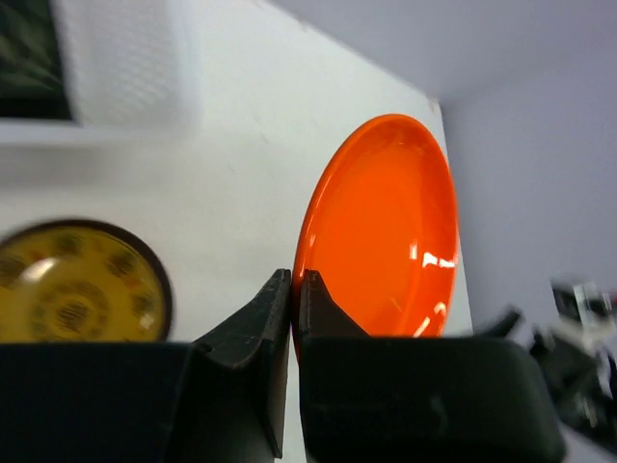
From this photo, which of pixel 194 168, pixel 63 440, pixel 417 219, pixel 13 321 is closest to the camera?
pixel 63 440

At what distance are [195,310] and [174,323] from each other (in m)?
0.023

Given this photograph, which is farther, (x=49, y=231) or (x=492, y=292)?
(x=492, y=292)

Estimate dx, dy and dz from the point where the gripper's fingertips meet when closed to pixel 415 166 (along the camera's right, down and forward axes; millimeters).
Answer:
(63, -55, 56)

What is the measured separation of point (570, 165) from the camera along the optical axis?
725mm

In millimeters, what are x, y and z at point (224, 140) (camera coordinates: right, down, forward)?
(-98, -108, 423)

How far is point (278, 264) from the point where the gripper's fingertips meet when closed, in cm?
30.1

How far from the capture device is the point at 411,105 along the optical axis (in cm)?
76.1

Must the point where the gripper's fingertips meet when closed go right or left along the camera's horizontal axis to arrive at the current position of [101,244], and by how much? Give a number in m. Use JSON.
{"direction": "left", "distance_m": 0.167}

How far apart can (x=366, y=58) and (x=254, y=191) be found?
1.228 feet

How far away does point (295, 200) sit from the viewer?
48.7 cm

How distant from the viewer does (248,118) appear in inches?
17.80

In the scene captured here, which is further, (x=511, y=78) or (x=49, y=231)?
(x=511, y=78)

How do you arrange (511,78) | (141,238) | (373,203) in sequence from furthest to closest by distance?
(511,78), (141,238), (373,203)

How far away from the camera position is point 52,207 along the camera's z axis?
0.969 ft

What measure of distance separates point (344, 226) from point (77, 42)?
28.5 cm

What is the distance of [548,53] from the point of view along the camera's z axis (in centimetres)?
69.3

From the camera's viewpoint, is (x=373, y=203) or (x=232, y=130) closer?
(x=373, y=203)

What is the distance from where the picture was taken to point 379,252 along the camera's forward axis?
0.200m

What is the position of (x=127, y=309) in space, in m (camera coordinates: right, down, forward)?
(-0.156, 0.062, 0.319)

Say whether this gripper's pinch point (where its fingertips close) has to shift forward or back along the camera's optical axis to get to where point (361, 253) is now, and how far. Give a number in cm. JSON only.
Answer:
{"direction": "forward", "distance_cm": 4.1}

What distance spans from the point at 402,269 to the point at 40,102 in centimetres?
26.0

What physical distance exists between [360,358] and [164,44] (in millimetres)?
326

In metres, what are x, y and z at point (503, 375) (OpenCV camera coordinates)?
(0.017, 0.012, 0.033)

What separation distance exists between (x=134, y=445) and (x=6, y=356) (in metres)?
0.016

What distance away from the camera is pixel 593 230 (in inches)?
27.48

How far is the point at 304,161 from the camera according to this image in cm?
50.9
